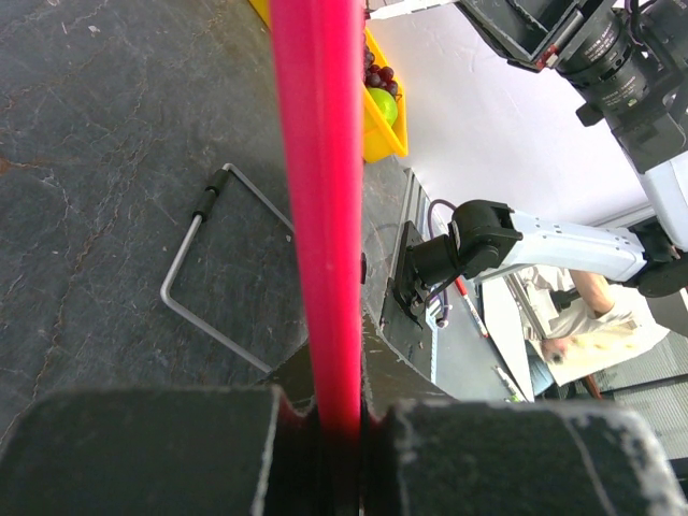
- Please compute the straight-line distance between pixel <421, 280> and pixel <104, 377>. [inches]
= 18.1
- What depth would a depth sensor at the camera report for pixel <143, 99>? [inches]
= 11.3
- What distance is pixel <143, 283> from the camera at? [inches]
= 9.2
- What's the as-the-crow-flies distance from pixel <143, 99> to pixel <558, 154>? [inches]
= 30.0
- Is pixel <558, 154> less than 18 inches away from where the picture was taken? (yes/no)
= no
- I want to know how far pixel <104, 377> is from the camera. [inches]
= 7.7
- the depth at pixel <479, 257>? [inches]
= 21.2
